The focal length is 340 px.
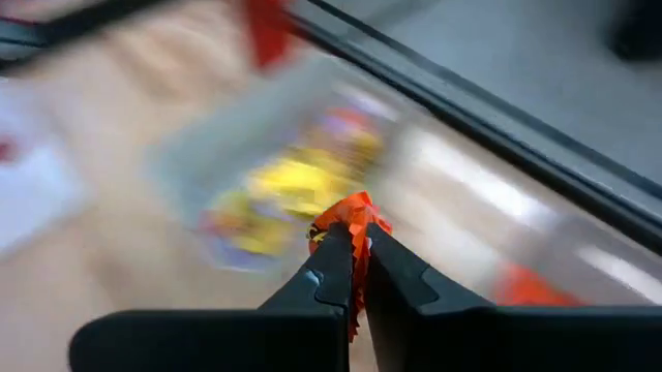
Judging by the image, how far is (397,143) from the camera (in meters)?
0.32

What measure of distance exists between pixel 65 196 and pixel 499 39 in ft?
7.17

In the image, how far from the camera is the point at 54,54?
0.47m

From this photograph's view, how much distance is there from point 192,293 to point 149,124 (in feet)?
0.73

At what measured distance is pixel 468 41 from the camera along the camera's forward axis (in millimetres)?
1923

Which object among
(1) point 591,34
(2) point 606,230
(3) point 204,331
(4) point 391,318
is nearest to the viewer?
(3) point 204,331

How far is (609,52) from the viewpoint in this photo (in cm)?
182.7

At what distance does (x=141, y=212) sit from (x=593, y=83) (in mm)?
2108

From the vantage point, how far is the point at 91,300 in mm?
277

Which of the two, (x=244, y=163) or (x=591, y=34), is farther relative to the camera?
(x=591, y=34)

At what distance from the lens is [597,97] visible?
64.17 inches

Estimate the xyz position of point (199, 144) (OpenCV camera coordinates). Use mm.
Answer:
(-108, -33, 278)

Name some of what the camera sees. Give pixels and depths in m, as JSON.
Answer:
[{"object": "orange candy packet", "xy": [349, 219], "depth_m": 0.106}]

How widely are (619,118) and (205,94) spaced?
1879 mm

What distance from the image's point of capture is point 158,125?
392 millimetres

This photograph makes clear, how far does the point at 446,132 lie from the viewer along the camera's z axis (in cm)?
37.2

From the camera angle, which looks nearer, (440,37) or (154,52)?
(154,52)

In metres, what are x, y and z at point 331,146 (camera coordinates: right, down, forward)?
(0.001, -0.036, 0.322)
